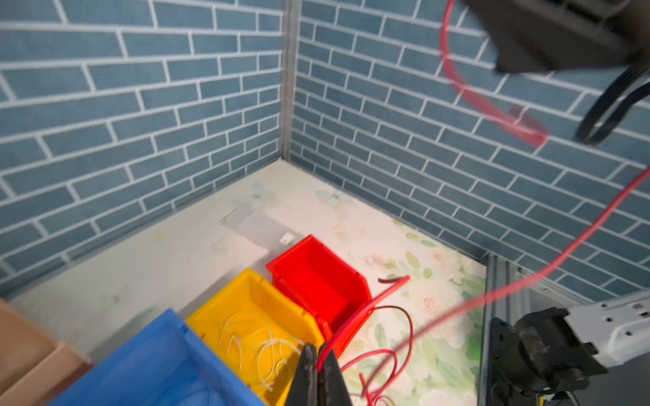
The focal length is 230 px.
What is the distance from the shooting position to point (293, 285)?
46.2 centimetres

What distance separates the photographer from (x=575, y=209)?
0.487 m

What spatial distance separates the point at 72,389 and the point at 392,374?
406 millimetres

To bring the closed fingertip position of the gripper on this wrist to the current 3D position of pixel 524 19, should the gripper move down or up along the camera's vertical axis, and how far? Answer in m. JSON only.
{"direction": "up", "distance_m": 0.117}

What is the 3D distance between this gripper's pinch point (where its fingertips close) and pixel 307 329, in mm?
277

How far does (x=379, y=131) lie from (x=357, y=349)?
506mm

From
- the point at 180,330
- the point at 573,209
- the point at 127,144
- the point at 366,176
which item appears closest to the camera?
the point at 180,330

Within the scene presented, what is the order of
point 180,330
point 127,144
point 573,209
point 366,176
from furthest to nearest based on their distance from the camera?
point 366,176 → point 573,209 → point 127,144 → point 180,330

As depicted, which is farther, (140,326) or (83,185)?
(83,185)

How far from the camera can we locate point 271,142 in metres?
0.772

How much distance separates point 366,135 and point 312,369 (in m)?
0.662

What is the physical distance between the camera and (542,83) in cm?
42.5

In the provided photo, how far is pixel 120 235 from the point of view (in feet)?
1.643

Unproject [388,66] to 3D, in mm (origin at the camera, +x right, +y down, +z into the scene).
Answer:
(169, -338, 545)

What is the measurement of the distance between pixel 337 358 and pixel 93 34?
0.522 metres

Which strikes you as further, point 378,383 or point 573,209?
point 573,209

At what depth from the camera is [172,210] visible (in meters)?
0.578

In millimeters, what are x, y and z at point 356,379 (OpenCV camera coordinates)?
(63, 241, 364)

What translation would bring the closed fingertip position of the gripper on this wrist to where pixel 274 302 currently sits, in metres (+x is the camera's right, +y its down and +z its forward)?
(-0.070, 0.078, 0.274)

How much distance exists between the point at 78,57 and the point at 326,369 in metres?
0.515

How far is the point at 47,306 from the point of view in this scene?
36.9 cm

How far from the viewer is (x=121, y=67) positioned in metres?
0.378

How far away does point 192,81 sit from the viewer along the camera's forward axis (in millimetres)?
479

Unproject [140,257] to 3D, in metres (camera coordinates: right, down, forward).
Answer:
(-0.354, 0.075, 0.455)

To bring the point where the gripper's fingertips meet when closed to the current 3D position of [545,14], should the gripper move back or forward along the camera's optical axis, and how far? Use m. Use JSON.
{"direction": "back", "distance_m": 0.018}

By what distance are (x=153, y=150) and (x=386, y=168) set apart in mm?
581
